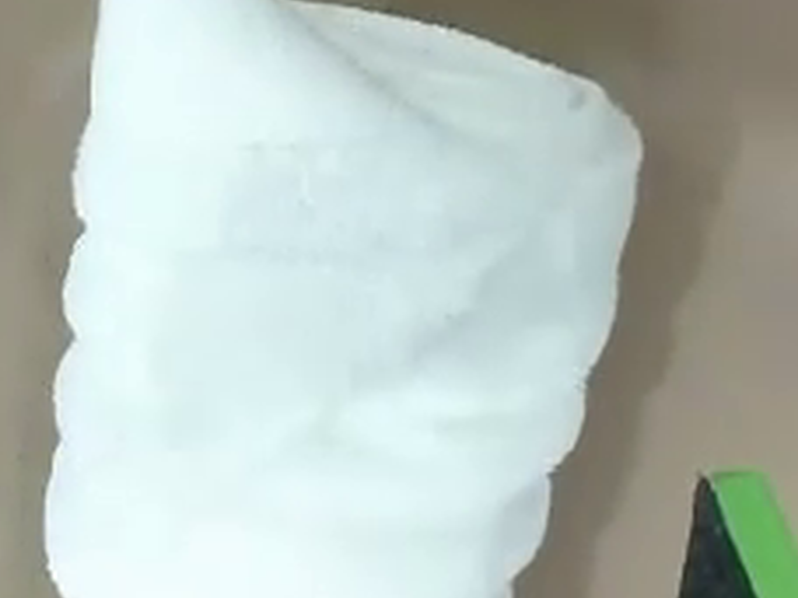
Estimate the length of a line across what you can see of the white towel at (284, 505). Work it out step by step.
Actual size ≈ 7.6 cm
Opposite edges: (51, 472), (540, 543)
Size in pixels = sqrt((540 - 51)^2 + (543 - 472)^2) = 494 px
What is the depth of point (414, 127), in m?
0.16
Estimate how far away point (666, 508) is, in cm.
22.8
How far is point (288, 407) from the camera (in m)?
0.16
